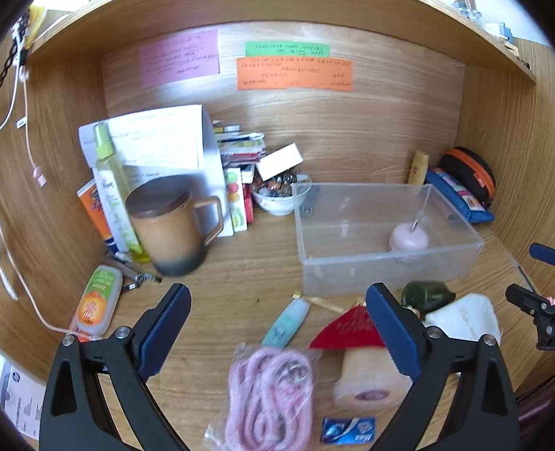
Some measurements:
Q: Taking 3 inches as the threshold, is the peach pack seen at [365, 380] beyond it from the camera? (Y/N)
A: Y
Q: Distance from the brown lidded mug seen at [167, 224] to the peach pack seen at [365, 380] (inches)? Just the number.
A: 9.8
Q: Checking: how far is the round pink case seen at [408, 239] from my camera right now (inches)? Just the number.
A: 10.9
